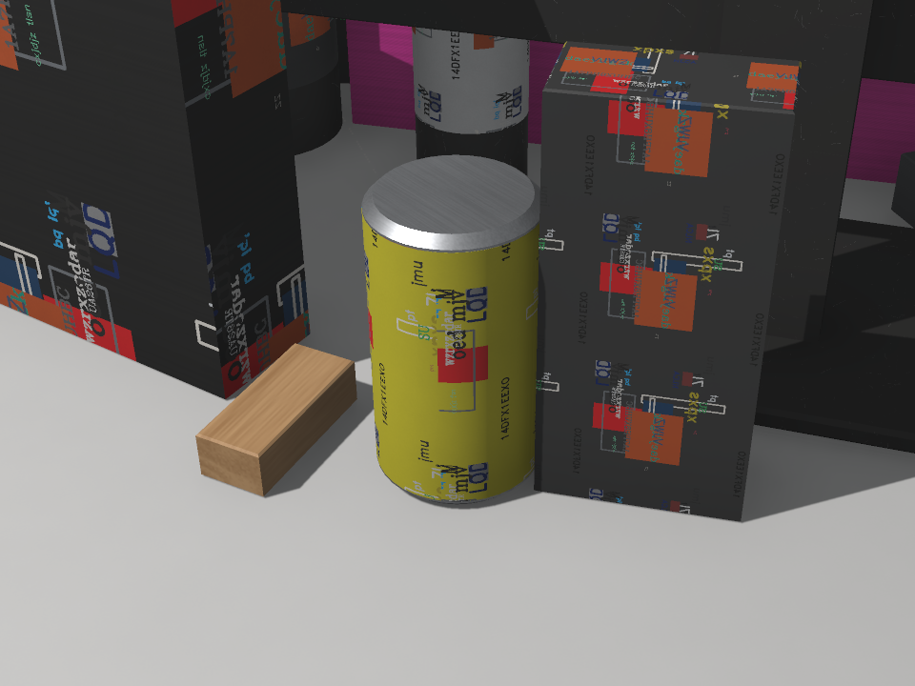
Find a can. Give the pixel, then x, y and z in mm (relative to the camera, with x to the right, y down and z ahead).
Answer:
(453, 325), at (-2, -6, 499)

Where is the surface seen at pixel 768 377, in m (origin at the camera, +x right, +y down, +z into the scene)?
(0.132, 0.015, 0.601)

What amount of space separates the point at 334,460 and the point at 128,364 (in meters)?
0.12

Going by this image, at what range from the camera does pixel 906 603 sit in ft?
1.66

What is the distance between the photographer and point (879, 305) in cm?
64.5

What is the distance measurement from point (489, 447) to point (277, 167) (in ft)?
0.50

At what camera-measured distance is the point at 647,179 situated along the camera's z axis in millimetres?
469

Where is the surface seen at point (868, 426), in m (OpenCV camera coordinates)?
(0.166, 0.034, 0.573)

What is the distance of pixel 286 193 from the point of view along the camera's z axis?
0.60 metres

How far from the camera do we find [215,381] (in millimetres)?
606

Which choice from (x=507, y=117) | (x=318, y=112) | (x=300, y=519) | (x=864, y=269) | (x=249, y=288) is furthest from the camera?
(x=318, y=112)

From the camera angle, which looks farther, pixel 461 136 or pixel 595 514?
pixel 461 136

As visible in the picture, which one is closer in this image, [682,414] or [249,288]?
[682,414]

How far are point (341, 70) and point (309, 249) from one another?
0.20 meters

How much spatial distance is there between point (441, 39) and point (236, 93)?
0.572 feet

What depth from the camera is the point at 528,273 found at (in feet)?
1.65

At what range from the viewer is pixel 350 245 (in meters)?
0.71

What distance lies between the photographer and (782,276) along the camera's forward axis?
23.94 inches
